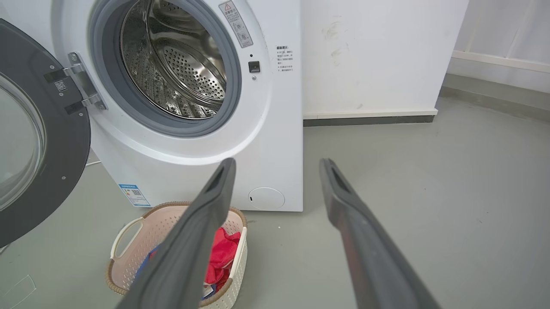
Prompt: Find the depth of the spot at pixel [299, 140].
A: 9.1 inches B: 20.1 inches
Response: B

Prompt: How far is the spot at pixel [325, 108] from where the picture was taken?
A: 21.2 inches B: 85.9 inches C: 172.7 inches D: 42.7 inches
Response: D

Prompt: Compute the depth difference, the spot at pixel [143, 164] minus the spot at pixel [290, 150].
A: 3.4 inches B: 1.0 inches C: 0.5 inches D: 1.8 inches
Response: A

